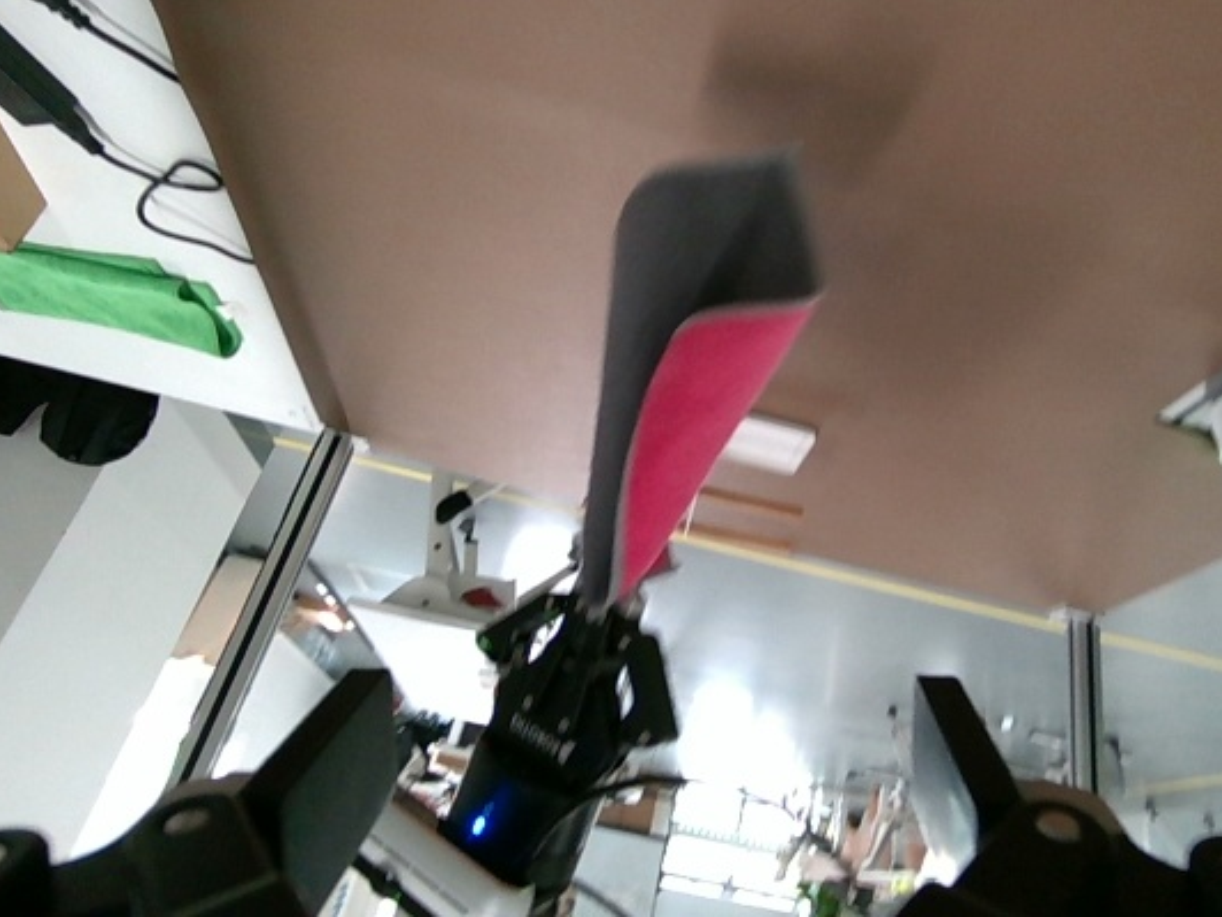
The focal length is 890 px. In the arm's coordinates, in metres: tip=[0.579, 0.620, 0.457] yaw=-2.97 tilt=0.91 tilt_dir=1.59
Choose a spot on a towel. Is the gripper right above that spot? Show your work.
Towel: pixel (692, 355)
Where the gripper would land: above the picture
Offset right in the picture ≈ -0.043 m
Offset up in the picture ≈ -0.217 m
Picture right, in the arm's axes = (cos(yaw), sin(yaw)) = (cos(-2.97), sin(-2.97)) = (-0.985, -0.171)
Picture up, in the arm's axes = (-sin(yaw), cos(yaw)) = (0.171, -0.985)
Move = offset right × picture right + offset up × picture up = -0.043 × (-0.985, -0.171) + (-0.217) × (0.171, -0.985) = (0.005, 0.221) m
Target = tip + move = (0.579, 0.620) + (0.005, 0.221) = (0.584, 0.841) m
Length of the move = √(0.005² + 0.221²) = 0.221 m
Lined up (within 0.02 m)? 0.221 ≥ 0.02, so no
